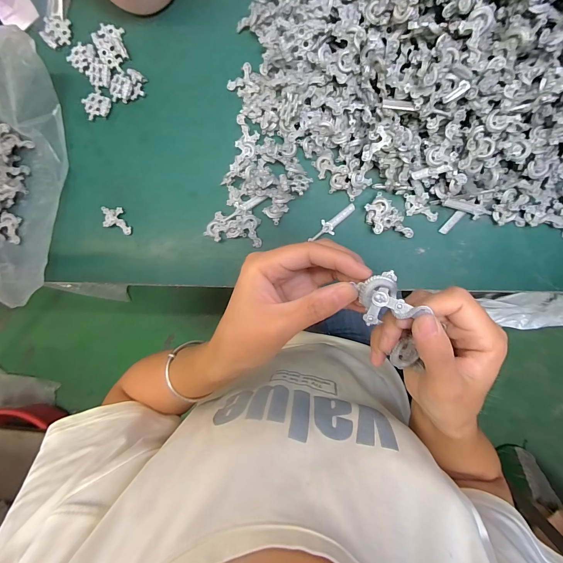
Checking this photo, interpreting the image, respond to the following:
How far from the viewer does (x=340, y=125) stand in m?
0.383

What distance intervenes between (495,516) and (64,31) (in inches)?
29.98

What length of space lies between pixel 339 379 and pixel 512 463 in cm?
108.8

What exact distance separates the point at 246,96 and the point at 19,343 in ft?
4.523

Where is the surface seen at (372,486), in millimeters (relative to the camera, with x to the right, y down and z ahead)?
(66, 148, 221)

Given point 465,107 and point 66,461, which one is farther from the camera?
point 465,107

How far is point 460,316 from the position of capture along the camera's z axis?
18.5 centimetres

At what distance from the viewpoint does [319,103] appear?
1.224 ft

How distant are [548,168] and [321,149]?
272mm

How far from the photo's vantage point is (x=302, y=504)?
20.9 centimetres

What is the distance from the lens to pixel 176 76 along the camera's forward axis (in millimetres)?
431

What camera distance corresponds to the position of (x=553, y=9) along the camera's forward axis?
277 mm

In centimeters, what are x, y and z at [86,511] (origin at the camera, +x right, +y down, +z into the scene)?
(-12.8, 15.1, 20.1)

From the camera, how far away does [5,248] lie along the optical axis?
455mm

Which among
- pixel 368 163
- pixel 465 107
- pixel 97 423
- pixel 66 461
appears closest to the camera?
pixel 66 461

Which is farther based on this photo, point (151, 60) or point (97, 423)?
point (151, 60)

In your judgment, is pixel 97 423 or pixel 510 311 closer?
pixel 97 423

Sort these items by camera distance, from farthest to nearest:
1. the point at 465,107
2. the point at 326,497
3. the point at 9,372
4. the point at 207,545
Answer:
the point at 9,372, the point at 465,107, the point at 326,497, the point at 207,545

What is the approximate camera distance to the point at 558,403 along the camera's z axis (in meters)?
1.054

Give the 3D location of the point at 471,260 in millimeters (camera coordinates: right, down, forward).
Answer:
(244, -27, 393)

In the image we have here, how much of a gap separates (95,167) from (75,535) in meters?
0.433

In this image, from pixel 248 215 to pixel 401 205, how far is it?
202mm

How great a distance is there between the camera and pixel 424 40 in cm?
32.9
